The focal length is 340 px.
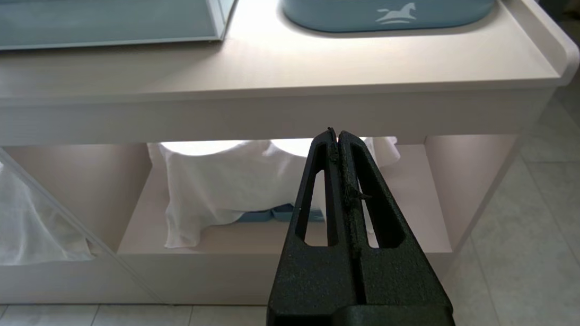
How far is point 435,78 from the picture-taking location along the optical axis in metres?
0.420

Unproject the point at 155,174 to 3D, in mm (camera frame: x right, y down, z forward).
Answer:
(-387, 32, 1019)

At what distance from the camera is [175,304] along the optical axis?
116.0 centimetres

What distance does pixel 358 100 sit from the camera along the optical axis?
1.470 ft

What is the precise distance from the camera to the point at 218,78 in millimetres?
461

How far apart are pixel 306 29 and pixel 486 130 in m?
0.302

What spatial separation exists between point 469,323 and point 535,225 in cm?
46.4

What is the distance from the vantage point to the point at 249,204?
0.818 m

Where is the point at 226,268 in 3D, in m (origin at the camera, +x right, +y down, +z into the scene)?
(-0.165, 0.274, 0.910)

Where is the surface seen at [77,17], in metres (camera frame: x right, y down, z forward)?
(-0.293, -0.201, 0.492)

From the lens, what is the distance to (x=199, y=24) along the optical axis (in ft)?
1.584

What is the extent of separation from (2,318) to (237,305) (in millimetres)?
792

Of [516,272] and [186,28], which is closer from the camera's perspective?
[186,28]

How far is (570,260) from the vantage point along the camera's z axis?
1126mm

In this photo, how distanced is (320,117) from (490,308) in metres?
0.990

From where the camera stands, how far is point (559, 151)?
1.384 m

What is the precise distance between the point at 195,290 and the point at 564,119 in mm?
1676

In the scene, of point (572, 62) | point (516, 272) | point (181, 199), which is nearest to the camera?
point (572, 62)

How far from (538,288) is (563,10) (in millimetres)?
1828

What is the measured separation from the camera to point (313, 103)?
0.455m

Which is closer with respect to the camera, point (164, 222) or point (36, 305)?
point (164, 222)

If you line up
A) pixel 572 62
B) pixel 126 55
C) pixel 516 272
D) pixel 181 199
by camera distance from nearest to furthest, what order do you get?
pixel 572 62 → pixel 126 55 → pixel 181 199 → pixel 516 272
